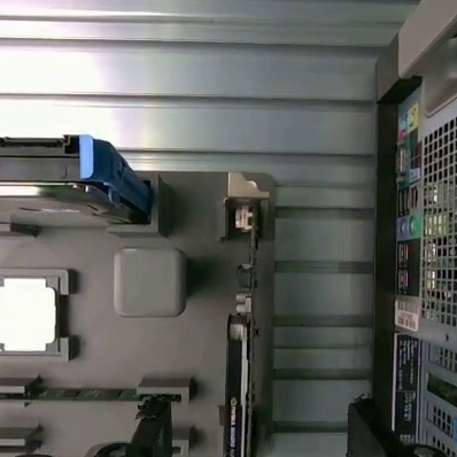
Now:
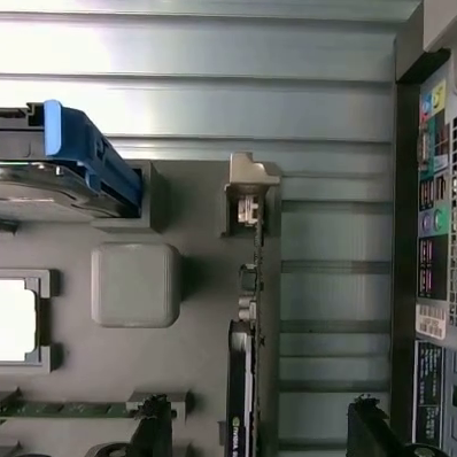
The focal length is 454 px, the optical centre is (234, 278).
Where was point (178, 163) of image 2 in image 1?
[182, 174]
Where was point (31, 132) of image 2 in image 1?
[67, 158]
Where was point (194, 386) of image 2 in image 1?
[197, 373]
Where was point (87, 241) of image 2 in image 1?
[102, 244]
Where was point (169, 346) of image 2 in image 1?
[174, 338]
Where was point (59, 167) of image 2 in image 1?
[88, 186]
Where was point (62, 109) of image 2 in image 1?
[94, 141]
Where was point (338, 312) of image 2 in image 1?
[325, 308]
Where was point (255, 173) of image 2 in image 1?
[249, 189]
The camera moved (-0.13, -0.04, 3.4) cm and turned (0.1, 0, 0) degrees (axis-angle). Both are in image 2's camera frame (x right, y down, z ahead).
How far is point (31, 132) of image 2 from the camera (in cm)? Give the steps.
Same point in image 1: (67, 158)
Lens distortion: small
Without the rotation = (67, 158) rotated by (-0.1, 0, 0) degrees = (67, 159)
Disparity in x = 67 − 31 = 36 px
Pixels from centre = 67 − 234 = -167 px
Depth = (focal length × move right − pixels from centre × move ahead) ÷ disparity = (454 × (-0.13) − (-167) × 3.4) ÷ 36 = (-59.02 − (-567.8)) ÷ 36 = 508.78 ÷ 36 = 14.1 cm
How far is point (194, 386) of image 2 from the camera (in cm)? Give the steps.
Same point in image 1: (197, 373)
Lens distortion: small
Without the rotation = (197, 373) rotated by (-0.1, 0, 0) degrees = (197, 374)
Disparity in y = 374 − 386 = -12 px
Pixels from centre = 374 − 278 = 96 px
Depth = (focal length × move down − pixels from centre × move ahead) ÷ disparity = (454 × (-0.04) − 96 × 3.4) ÷ (-12) = (-18.16 − 326.4) ÷ (-12) = -344.56 ÷ (-12) = 28.7 cm
